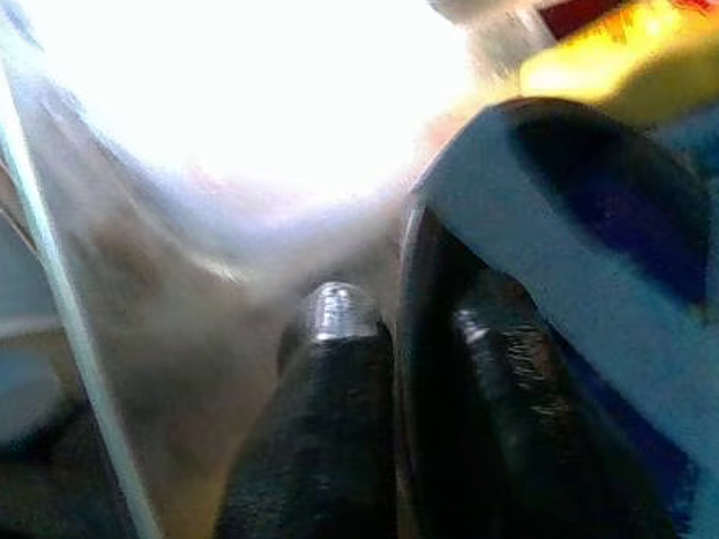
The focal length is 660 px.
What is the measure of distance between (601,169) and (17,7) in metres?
0.143

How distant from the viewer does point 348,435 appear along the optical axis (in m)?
0.063

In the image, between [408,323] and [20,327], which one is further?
[20,327]

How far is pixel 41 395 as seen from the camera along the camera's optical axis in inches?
7.67

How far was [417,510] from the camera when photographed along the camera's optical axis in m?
0.074

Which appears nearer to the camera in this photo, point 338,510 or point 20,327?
point 338,510

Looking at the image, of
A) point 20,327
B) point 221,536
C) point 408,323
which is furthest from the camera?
point 20,327

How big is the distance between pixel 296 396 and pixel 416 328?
0.072 feet

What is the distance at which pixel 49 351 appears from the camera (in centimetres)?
18.7

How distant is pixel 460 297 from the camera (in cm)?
8.5

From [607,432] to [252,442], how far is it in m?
0.035

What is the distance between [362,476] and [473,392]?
0.054 ft

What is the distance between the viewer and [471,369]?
0.072 m

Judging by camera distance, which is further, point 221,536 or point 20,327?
point 20,327

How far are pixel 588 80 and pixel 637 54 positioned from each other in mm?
19

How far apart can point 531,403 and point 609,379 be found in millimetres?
55

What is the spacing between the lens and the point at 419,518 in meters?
0.074

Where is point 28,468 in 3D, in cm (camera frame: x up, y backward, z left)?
(-6.4, -21.3, 10.7)

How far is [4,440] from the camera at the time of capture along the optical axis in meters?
0.202

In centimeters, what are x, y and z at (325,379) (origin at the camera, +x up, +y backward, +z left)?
(-1.2, -7.0, 0.4)

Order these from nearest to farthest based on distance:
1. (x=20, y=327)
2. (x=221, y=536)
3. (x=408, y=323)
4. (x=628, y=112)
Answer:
(x=221, y=536) → (x=408, y=323) → (x=20, y=327) → (x=628, y=112)

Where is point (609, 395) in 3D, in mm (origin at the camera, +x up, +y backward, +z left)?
(-21, -112, -43)

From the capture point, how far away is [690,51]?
0.235 meters
